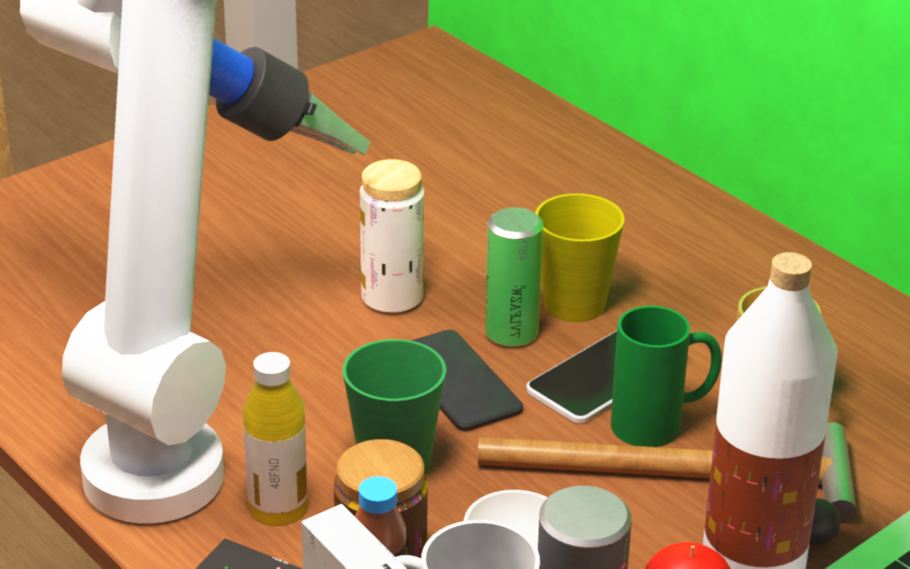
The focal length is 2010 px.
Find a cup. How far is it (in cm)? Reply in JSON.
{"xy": [578, 254], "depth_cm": 195.6}
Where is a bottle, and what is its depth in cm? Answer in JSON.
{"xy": [771, 425], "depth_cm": 157.7}
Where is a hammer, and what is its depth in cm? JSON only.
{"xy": [661, 461], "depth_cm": 180.1}
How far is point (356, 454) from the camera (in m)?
1.675
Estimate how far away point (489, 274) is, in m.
1.943
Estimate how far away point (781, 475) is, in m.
1.604
